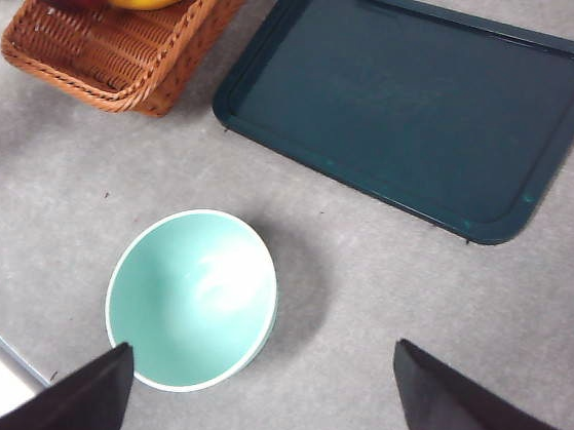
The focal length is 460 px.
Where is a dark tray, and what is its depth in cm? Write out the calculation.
Position in the image: (405, 114)
Edge pixels: (262, 22), (565, 160)
Size in the image = √((565 − 262)² + (160 − 22)²) = 333 px
Real size ≈ 27.4 cm
Depth = focal length × real size ÷ size in the image = 460 × 27.4 ÷ 333 = 37.8 cm
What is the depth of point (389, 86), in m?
0.366
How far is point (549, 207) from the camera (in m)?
0.305
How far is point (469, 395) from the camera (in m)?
0.090
